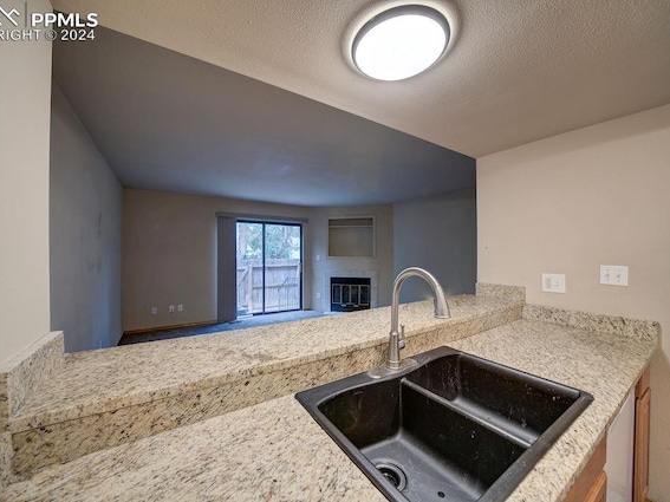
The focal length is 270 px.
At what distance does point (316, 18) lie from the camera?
0.87 metres

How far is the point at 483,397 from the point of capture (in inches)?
45.6

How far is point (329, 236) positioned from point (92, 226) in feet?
14.7

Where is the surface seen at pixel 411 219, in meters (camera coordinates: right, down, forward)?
(1.60, -0.67, 5.65)

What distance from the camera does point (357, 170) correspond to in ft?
11.7

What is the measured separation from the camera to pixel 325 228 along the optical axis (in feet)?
21.0

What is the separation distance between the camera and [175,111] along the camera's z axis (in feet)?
6.55

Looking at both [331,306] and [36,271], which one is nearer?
[36,271]

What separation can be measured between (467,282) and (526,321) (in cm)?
326

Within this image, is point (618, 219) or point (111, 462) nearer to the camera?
point (111, 462)

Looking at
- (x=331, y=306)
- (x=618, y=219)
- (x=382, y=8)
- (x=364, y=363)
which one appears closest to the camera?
(x=382, y=8)

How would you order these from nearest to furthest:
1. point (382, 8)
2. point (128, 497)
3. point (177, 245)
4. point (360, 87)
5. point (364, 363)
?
point (128, 497) → point (382, 8) → point (364, 363) → point (360, 87) → point (177, 245)

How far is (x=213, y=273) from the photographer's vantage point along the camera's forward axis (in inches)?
209

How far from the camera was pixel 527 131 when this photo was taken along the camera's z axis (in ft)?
5.59

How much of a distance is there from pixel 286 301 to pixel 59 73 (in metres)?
5.31

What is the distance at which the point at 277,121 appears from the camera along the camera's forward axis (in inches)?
84.6

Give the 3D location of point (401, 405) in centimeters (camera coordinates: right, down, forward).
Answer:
(25, 59, 102)

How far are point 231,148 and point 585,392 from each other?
3.03 metres

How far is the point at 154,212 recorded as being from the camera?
475 centimetres

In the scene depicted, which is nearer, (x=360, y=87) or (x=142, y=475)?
(x=142, y=475)

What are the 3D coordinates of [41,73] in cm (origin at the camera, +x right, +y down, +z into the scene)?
(-80, -48, 70)

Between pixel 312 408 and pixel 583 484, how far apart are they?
77 cm

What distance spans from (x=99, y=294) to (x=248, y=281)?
9.69 feet
